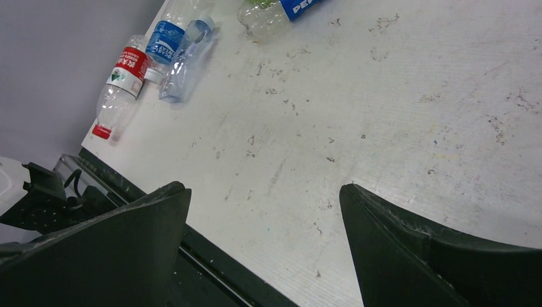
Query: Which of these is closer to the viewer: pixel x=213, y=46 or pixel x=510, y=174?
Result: pixel x=510, y=174
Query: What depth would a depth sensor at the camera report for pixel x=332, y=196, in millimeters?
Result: approximately 307mm
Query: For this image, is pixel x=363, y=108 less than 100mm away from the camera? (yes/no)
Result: no
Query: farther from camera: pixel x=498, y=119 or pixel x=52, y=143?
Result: pixel x=52, y=143
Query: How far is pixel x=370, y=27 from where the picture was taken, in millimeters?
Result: approximately 362mm
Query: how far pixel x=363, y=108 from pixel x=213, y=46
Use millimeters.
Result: approximately 331mm
